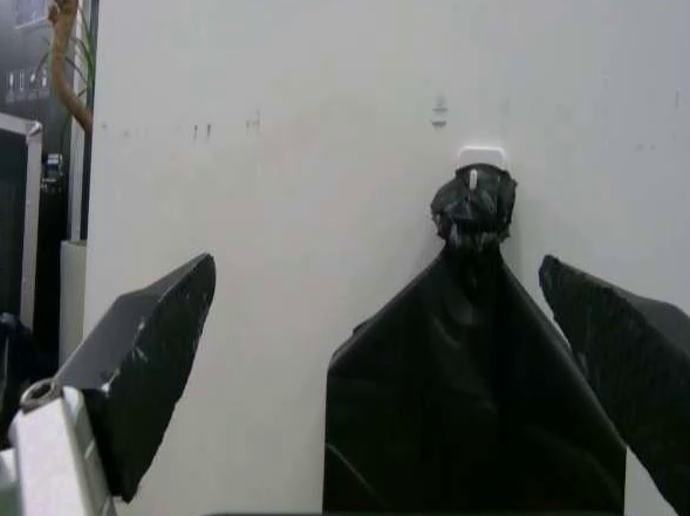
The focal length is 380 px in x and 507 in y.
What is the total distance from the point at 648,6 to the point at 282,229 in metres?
0.436

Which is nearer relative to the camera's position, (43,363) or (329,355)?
(329,355)

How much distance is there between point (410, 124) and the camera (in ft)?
1.494

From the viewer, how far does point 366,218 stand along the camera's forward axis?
481 millimetres

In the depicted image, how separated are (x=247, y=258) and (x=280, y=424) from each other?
0.616ft

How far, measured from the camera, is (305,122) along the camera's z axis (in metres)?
0.524

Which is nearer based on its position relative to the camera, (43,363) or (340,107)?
(340,107)

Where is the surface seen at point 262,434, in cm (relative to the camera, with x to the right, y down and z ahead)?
(-12.0, 19.3, 54.9)

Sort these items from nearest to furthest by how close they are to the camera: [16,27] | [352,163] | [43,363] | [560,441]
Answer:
[560,441] < [352,163] < [43,363] < [16,27]

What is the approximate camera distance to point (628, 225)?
14.09 inches

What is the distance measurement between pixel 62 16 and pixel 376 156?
46.76 inches

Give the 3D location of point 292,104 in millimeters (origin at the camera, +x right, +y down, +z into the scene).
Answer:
(-75, -162, 533)

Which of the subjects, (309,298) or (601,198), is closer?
(601,198)

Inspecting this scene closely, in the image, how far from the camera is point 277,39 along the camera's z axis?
1.790ft

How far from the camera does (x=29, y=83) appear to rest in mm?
1463

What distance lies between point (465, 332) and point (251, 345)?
1.023 ft

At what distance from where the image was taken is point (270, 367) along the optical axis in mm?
546

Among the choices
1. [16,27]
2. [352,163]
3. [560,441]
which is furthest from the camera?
[16,27]

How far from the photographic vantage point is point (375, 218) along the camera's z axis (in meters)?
0.475

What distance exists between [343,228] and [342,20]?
205 millimetres

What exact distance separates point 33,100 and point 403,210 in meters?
1.688

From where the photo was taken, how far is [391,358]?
426mm

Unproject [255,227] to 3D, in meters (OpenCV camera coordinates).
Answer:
(-0.133, -0.034, 0.561)
